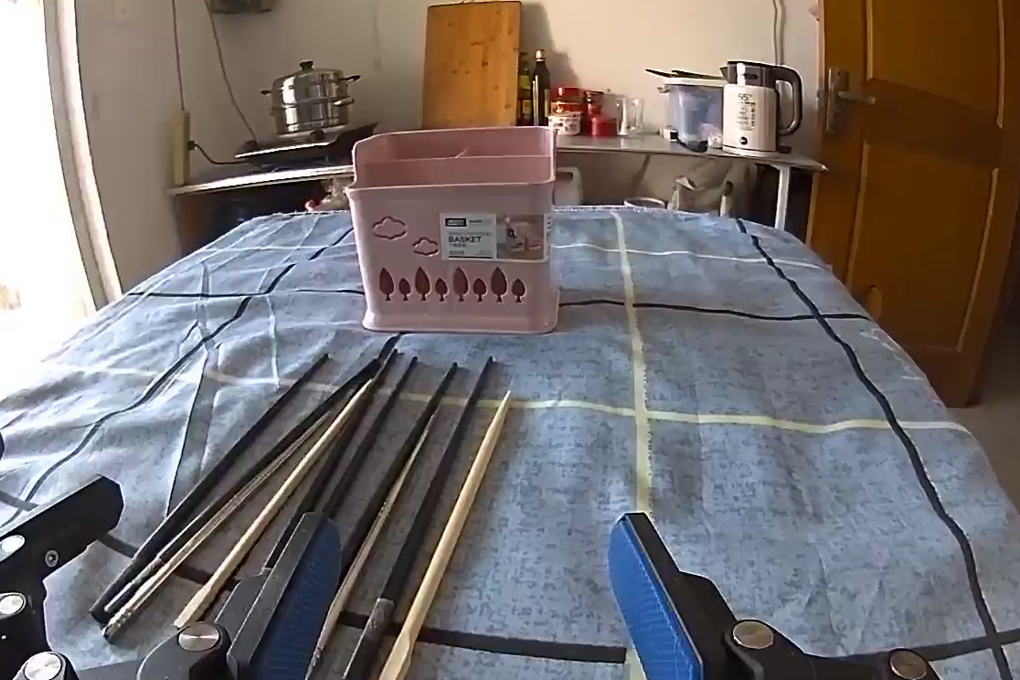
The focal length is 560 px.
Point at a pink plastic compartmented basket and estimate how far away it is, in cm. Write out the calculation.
Location: (451, 209)
Endpoints: (355, 233), (549, 229)
Apparent span = √((549 - 355)² + (233 - 229)²) = 194 px
Physical span ≈ 13.9 cm
Distance = focal length × physical span / apparent span = 560 × 13.9 / 194 = 40.1 cm
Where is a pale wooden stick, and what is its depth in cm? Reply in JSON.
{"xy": [400, 655], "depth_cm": 18.2}
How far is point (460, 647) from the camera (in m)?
0.187
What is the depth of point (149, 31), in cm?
123.3
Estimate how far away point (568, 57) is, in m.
1.530
